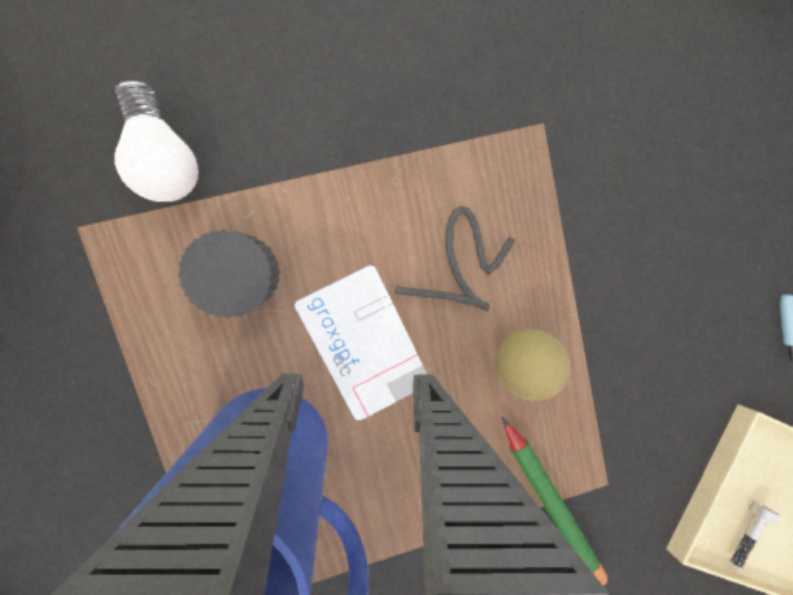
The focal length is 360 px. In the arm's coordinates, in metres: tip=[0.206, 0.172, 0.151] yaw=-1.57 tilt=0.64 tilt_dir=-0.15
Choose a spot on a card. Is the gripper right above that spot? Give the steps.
Card: pixel (361, 341)
Spot straight below the gripper: (354, 320)
Gap right in the image ≈ 0.005 m
Gap up in the image ≈ -0.014 m
Image right, in the arm's axes = (cos(yaw), sin(yaw)) = (cos(-1.57), sin(-1.57)) = (0.001, -1.000)
Image up, in the arm's axes = (-sin(yaw), cos(yaw)) = (1.000, 0.001)
Move = gap right * image right + gap up * image up = 0.005 * (0.001, -1.000) + (-0.014) * (1.000, 0.001) = (-0.014, -0.005) m
New position = tip + move = (0.206, 0.172) + (-0.014, -0.005) = (0.192, 0.167) m
Distance to move = sqrt((-0.014)^2 + (-0.005)^2) = 0.015 m
Lined up (within 0.02 m)? 0.015 < 0.02, so yes
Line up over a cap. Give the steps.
Cap: pixel (228, 273)
Spot straight below the gripper: (354, 320)
Gap right in the image ≈ -0.066 m
Gap up in the image ≈ 0.030 m
Image right, in the arm's axes = (cos(yaw), sin(yaw)) = (cos(-1.57), sin(-1.57)) = (0.001, -1.000)
Image up, in the arm's axes = (-sin(yaw), cos(yaw)) = (1.000, 0.001)
Move = gap right * image right + gap up * image up = -0.066 * (0.001, -1.000) + 0.030 * (1.000, 0.001) = (0.030, 0.066) m
New position = tip + move = (0.206, 0.172) + (0.030, 0.066) = (0.236, 0.238) m
Distance to move = sqrt(0.030^2 + 0.066^2) = 0.072 m
Lined up before moving (within 0.02 m)? 0.072 >= 0.02, so no
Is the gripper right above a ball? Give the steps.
Ball: pixel (532, 364)
Spot straight below the gripper: (354, 320)
Gap right in the image ≈ 0.098 m
Gap up in the image ≈ -0.019 m
Image right, in the arm's axes = (cos(yaw), sin(yaw)) = (cos(-1.57), sin(-1.57)) = (0.001, -1.000)
Image up, in the arm's axes = (-sin(yaw), cos(yaw)) = (1.000, 0.001)
Move = gap right * image right + gap up * image up = 0.098 * (0.001, -1.000) + (-0.019) * (1.000, 0.001) = (-0.019, -0.098) m
New position = tip + move = (0.206, 0.172) + (-0.019, -0.098) = (0.187, 0.074) m
Distance to move = sqrt((-0.019)^2 + (-0.098)^2) = 0.100 m
Lined up (within 0.02 m)? 0.100 >= 0.02, so no
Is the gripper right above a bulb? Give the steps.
Bulb: pixel (152, 147)
Spot straight below the gripper: (354, 320)
Gap right in the image ≈ -0.095 m
Gap up in the image ≈ 0.089 m
Image right, in the arm's axes = (cos(yaw), sin(yaw)) = (cos(-1.57), sin(-1.57)) = (0.001, -1.000)
Image up, in the arm's axes = (-sin(yaw), cos(yaw)) = (1.000, 0.001)
Move = gap right * image right + gap up * image up = -0.095 * (0.001, -1.000) + 0.089 * (1.000, 0.001) = (0.089, 0.095) m
New position = tip + move = (0.206, 0.172) + (0.089, 0.095) = (0.295, 0.267) m
Distance to move = sqrt(0.089^2 + 0.095^2) = 0.130 m
Lined up (within 0.02 m)? 0.130 >= 0.02, so no
